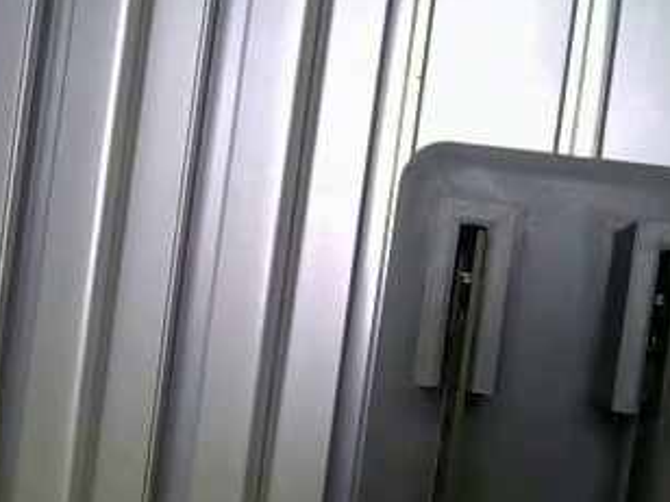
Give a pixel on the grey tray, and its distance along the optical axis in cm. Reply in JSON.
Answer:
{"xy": [538, 470], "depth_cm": 16.7}

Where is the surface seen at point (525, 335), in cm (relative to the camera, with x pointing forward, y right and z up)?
(17.1, 3.8, -1.7)

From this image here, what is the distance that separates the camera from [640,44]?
0.183 meters

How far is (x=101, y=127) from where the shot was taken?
19.8cm

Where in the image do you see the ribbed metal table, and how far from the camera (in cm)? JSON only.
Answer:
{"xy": [18, 361], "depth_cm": 19.7}

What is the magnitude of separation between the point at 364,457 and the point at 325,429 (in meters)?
0.014

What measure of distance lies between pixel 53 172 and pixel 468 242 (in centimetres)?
9.8

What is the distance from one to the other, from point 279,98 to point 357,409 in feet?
0.231

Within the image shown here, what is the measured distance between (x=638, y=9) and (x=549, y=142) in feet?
0.110

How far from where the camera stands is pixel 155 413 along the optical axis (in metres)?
0.190

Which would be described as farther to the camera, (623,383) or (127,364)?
(127,364)

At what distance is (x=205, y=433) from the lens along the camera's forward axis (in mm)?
187

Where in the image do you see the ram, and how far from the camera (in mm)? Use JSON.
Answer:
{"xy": [442, 472], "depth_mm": 162}

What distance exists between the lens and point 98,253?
7.68 inches

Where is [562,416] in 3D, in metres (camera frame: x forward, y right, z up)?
(0.168, 0.046, -0.033)

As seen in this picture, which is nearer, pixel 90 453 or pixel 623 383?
pixel 623 383

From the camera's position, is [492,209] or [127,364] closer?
[492,209]

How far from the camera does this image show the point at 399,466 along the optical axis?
6.76 inches

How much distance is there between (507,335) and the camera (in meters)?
0.171

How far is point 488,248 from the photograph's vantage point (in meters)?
0.152
